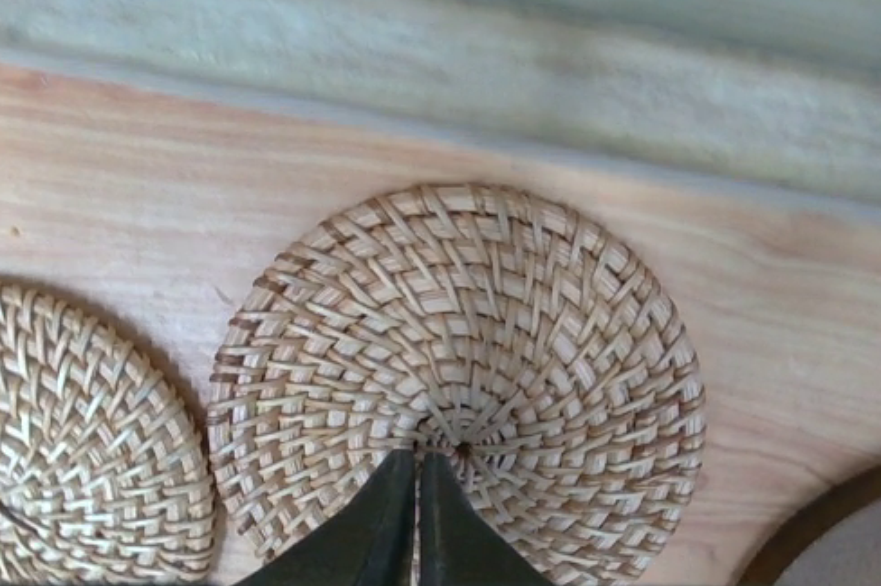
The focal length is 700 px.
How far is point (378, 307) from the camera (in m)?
0.146
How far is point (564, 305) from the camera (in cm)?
14.7
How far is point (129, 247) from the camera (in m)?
0.146
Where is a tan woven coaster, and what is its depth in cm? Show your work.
Pixel: (466, 321)
Edges: (216, 357), (702, 402)
Apparent span = √((702 - 216)² + (402 - 357)²) = 488 px
Actual span ≈ 10.4 cm
Depth = focal length · actual span / apparent span = 700 · 10.4 / 488 = 14.9 cm
